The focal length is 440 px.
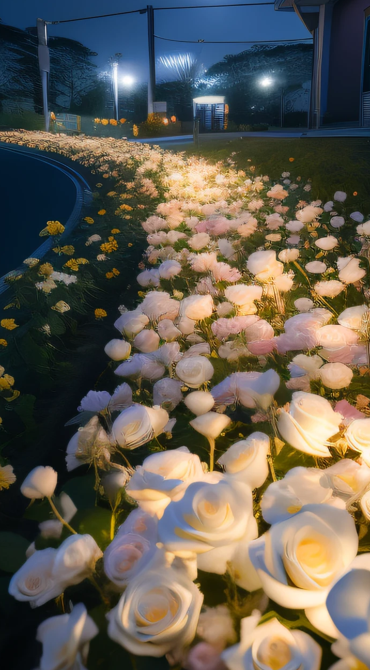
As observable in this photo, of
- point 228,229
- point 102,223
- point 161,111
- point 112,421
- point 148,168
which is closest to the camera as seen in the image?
point 112,421

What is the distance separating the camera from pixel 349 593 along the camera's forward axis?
428 millimetres

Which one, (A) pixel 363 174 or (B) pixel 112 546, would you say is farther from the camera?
(A) pixel 363 174

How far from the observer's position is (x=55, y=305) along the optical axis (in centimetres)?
203

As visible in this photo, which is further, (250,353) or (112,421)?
(250,353)

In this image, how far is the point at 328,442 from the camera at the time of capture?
0.70m

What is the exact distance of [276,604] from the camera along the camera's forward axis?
624 millimetres

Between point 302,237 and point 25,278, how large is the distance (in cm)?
161

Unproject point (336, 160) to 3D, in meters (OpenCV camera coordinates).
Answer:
(1.27, -1.47, 3.75)

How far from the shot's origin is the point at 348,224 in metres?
2.97

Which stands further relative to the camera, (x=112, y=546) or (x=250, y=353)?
(x=250, y=353)

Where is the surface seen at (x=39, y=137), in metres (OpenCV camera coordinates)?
(-1.18, -1.60, 3.62)

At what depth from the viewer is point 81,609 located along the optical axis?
0.52 metres

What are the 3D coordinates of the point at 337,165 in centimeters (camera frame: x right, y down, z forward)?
(125, -139, 366)

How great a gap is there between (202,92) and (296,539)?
12320 mm

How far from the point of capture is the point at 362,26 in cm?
648

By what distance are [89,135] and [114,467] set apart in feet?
13.8

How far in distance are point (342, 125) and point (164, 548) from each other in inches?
310

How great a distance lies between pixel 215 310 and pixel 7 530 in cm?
92

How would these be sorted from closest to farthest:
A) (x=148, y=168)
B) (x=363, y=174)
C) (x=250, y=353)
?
1. (x=250, y=353)
2. (x=363, y=174)
3. (x=148, y=168)

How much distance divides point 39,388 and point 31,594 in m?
1.20

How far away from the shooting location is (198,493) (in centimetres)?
51

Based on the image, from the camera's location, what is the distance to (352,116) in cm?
722
